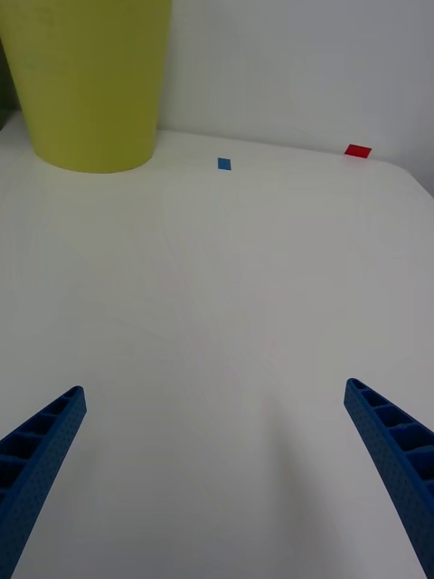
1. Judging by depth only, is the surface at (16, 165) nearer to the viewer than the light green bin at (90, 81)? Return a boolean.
false
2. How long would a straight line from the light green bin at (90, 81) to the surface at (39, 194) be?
133 mm or so.
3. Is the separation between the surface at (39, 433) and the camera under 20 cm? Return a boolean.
true
